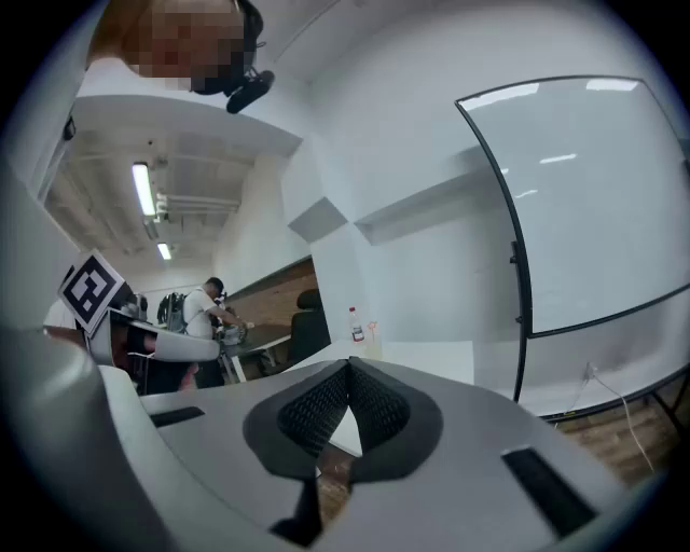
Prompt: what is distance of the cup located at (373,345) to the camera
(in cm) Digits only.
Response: 65.8

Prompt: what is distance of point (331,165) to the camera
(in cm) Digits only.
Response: 87.9

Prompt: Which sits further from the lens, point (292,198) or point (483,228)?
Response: point (292,198)

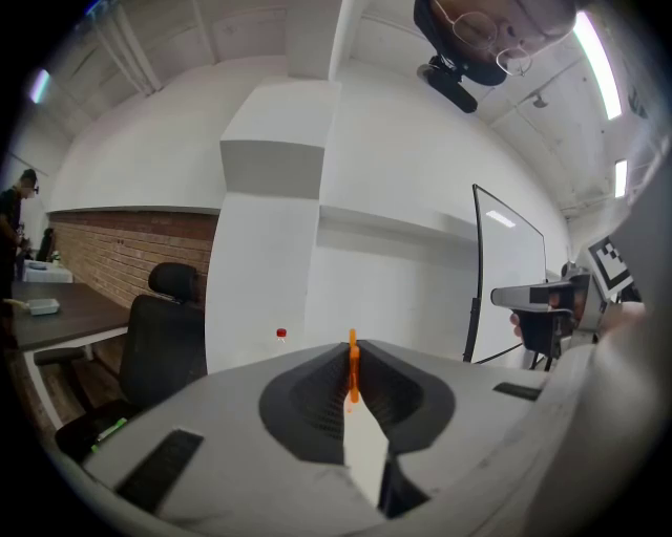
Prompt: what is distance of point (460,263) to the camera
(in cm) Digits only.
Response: 91.7

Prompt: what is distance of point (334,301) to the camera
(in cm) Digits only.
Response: 73.7

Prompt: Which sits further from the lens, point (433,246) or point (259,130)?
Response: point (433,246)

